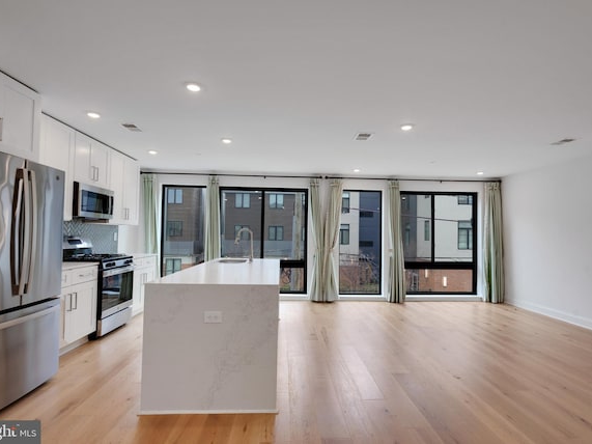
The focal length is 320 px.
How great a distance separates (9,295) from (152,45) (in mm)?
2027

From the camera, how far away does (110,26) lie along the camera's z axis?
190 cm

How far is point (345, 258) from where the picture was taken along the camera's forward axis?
663 centimetres

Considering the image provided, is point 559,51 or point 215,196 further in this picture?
point 215,196

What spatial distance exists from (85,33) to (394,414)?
323 centimetres

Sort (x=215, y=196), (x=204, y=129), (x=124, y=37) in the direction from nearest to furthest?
(x=124, y=37) < (x=204, y=129) < (x=215, y=196)

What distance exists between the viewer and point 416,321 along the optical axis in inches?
195

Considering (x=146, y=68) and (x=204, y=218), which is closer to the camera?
(x=146, y=68)

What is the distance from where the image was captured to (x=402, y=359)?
3.38m

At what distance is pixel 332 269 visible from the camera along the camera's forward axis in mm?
6256

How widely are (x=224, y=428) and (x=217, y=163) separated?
4.18 meters

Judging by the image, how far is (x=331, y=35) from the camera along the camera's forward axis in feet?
6.36

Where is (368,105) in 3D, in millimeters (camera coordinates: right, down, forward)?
(658, -1055, 2932)

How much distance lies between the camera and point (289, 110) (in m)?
3.09

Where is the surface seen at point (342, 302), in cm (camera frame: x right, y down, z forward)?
(90, 155, 627)

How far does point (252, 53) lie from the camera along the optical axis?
2143 mm

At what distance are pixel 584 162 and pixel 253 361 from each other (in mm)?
5412

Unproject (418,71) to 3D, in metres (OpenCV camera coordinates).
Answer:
(0.88, -1.08, 2.31)

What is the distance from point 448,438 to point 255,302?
1.53m

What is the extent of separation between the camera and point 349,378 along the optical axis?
2917mm

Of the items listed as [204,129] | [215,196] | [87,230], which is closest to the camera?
[204,129]

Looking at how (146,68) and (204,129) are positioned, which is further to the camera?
(204,129)

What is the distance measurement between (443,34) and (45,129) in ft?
12.2
